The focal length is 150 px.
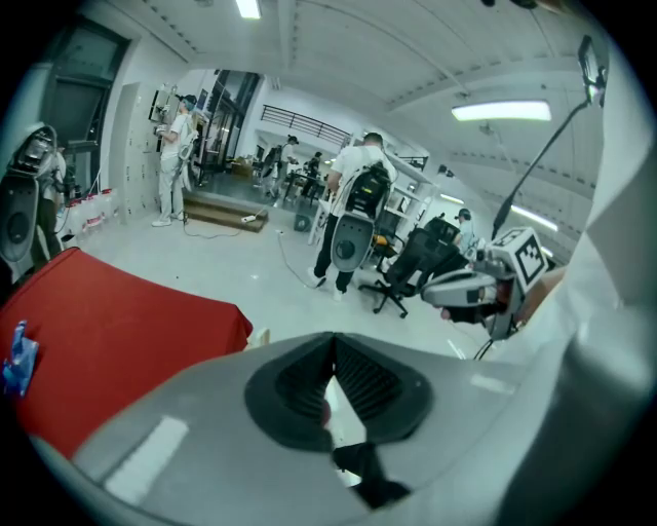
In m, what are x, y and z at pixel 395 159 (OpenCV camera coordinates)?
(1.102, -1.618, 2.250)

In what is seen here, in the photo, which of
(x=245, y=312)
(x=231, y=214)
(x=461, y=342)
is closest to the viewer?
(x=245, y=312)

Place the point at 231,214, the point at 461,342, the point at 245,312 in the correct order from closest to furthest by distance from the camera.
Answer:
the point at 245,312
the point at 461,342
the point at 231,214

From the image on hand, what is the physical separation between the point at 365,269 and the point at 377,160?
5.529ft

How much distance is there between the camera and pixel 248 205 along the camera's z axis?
2.50 metres

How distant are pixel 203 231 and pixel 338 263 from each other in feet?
6.06

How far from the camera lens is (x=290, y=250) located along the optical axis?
2143mm

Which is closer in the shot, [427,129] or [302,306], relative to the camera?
[302,306]

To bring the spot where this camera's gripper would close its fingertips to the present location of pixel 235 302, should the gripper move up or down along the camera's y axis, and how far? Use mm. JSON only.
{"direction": "down", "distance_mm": 324}

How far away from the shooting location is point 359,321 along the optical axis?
1.43 metres

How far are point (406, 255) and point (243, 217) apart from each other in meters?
2.43

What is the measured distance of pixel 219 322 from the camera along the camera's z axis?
0.738ft

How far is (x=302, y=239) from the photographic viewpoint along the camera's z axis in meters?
2.59

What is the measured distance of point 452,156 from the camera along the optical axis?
269.9cm

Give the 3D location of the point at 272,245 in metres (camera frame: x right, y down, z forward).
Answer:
(-0.808, -0.150, 2.087)

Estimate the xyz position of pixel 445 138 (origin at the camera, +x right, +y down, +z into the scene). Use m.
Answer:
(2.393, -2.457, 2.308)

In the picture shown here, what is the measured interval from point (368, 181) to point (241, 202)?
231.1 cm

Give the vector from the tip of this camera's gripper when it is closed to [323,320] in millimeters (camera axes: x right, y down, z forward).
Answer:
(-64, 512, 1186)

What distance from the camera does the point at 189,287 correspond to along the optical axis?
1010 mm

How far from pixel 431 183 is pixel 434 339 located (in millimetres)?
2814

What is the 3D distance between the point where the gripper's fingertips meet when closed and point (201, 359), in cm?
22.6

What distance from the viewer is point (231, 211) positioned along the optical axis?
226.4 centimetres

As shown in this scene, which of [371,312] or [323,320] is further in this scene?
[371,312]

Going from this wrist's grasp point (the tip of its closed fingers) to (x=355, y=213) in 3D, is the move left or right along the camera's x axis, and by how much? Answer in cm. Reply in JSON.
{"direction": "right", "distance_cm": 20.4}

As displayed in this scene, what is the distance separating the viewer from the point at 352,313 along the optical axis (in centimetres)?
148.3

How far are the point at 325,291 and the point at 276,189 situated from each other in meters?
3.04

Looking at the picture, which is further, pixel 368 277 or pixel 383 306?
pixel 368 277
